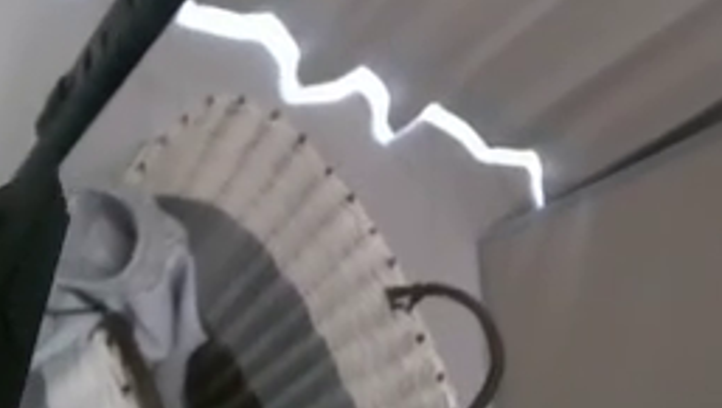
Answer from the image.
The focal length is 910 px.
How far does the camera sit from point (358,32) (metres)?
1.554 metres
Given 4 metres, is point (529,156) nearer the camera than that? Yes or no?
yes
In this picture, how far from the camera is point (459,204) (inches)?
67.7 inches
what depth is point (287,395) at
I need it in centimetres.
102.2 centimetres
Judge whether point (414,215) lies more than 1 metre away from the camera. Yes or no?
yes
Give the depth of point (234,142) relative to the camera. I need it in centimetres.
88.5 centimetres
